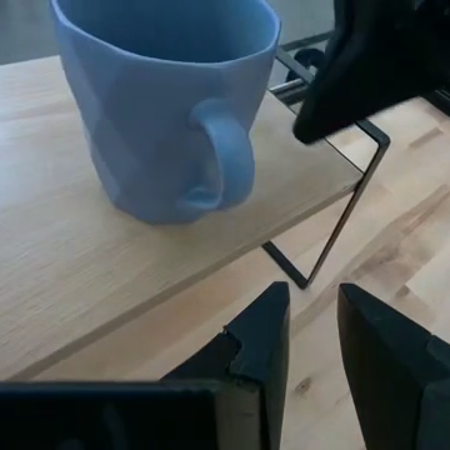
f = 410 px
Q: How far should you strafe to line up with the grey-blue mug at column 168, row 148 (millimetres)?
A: 56 to the left
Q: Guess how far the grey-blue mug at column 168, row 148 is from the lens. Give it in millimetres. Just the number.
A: 168
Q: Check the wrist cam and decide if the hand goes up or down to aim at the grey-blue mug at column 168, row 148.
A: up
